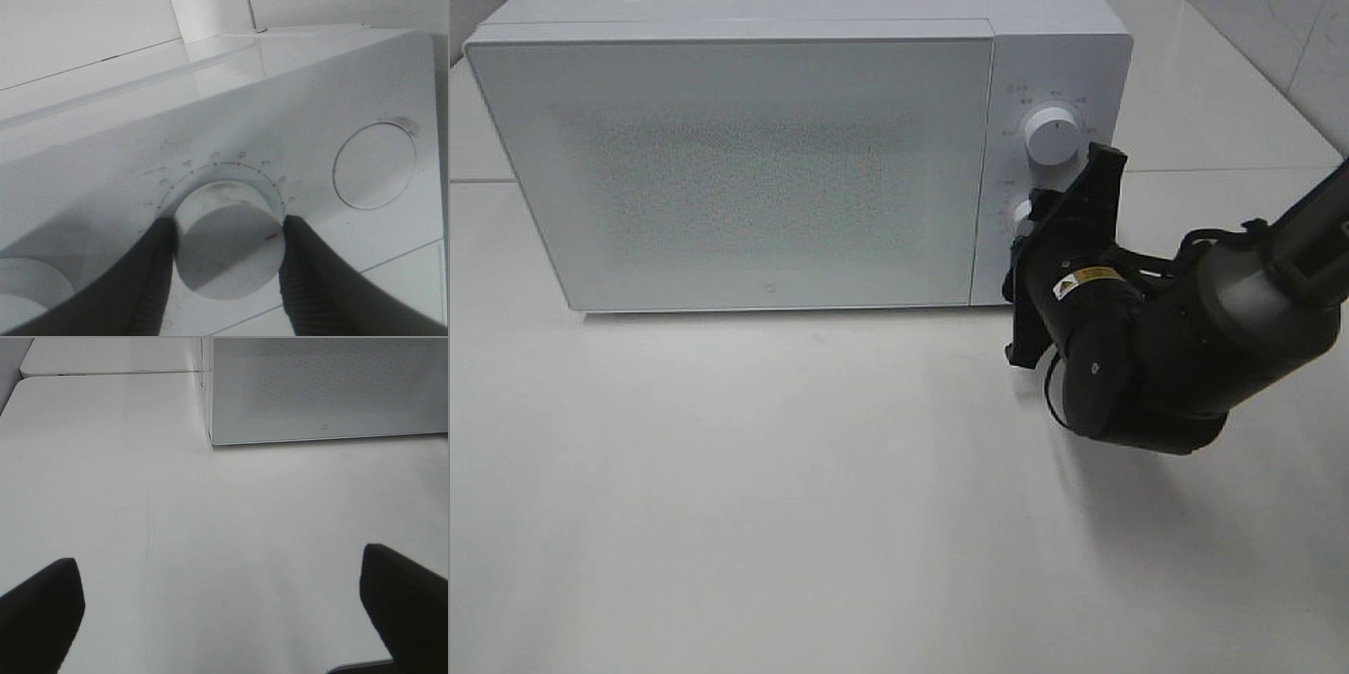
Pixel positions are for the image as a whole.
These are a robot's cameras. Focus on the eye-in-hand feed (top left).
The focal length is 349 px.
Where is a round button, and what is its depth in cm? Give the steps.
Position in the image: (374, 167)
Edge pixels: (341, 199), (408, 133)
Span in the image = √((408 − 341)² + (199 − 133)²) = 94 px
Physical span ≈ 3.5 cm
Depth = focal length × physical span ÷ span in the image = 349 × 3.5 ÷ 94 = 13.0 cm
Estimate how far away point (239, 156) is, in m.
0.120
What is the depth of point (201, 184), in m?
0.120
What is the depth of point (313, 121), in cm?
12.3
